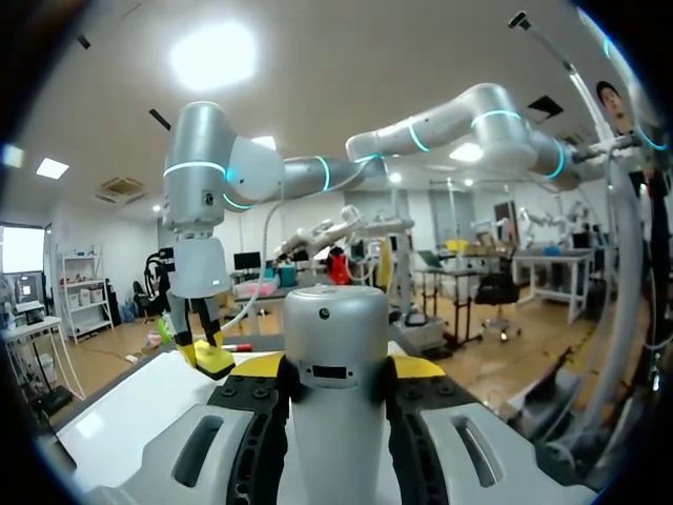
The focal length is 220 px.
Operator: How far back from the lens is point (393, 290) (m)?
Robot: 2.086 m.
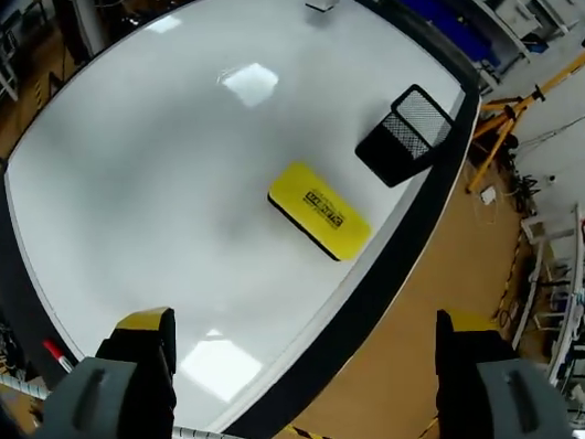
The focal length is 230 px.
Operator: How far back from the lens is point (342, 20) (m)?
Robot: 0.359 m.
